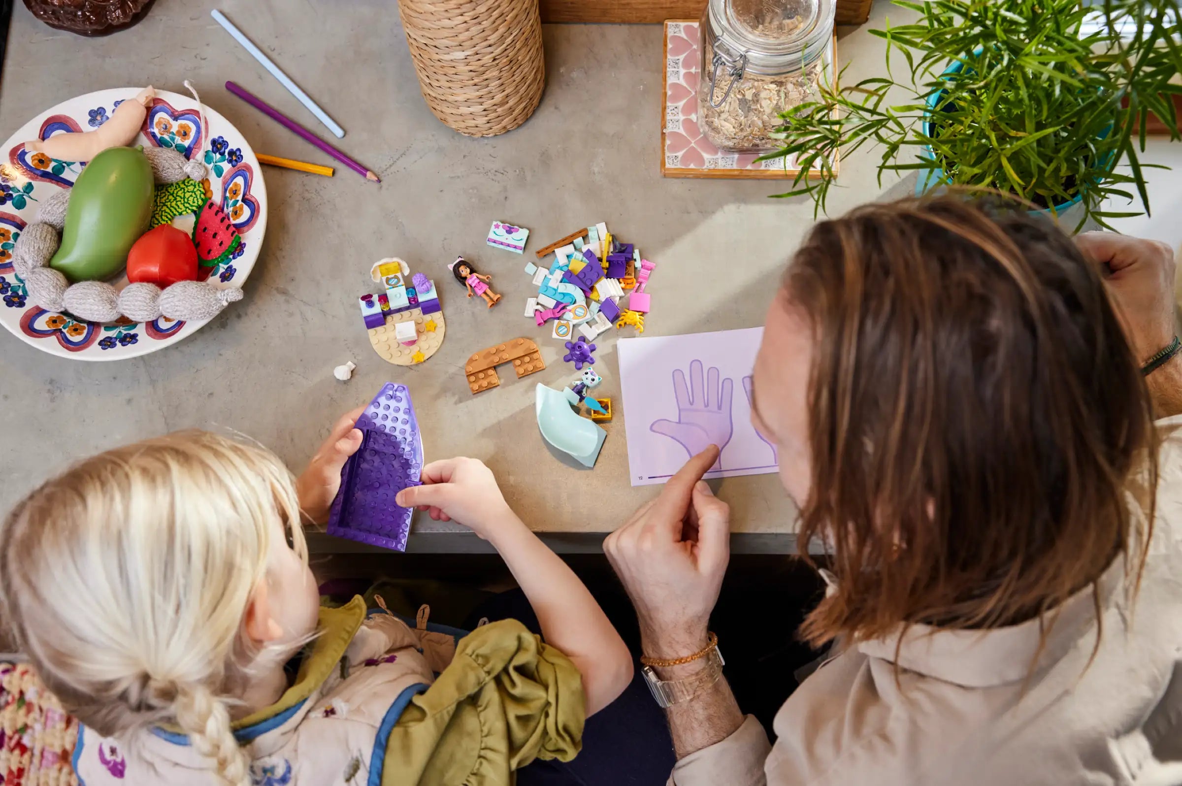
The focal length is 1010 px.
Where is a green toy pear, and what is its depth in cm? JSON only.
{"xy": [105, 215], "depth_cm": 71.7}
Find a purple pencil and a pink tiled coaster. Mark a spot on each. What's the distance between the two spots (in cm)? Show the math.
Purple pencil: pixel (298, 129), depth ≈ 79.0 cm
Pink tiled coaster: pixel (684, 118), depth ≈ 78.3 cm
Difference in the image plane ≈ 30.2 cm
Depth difference = 79.0 - 78.3 = 0.7 cm
Total distance = √(difference in the image plane² + depth difference²) = √(30.2² + 0.7²) = 30.2 cm
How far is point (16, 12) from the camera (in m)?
0.83
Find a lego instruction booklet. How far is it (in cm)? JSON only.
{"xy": [690, 403], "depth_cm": 71.8}
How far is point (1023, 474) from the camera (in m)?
0.46
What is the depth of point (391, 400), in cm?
71.2
